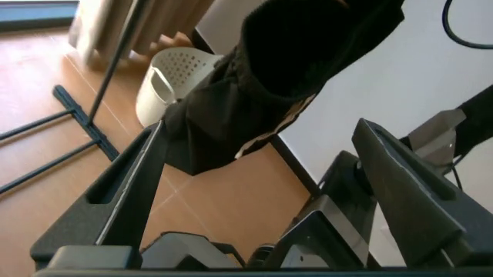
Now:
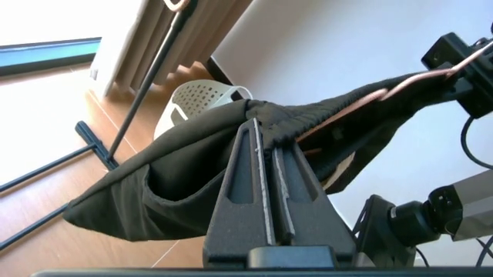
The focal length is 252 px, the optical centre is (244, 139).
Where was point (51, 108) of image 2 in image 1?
[25, 71]
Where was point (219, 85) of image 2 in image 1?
[201, 53]
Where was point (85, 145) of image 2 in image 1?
[64, 109]
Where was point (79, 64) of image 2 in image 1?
[55, 28]
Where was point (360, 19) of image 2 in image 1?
out of view
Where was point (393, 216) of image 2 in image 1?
[358, 168]
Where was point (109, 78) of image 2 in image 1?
[88, 43]
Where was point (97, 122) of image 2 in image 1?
[76, 88]
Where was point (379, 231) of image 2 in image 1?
[344, 181]
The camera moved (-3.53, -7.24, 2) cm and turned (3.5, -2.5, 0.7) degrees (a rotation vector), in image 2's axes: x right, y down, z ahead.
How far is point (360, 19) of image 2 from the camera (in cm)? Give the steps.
In image 1: out of view, so can't triangulate
Depth ~ 122.9 cm
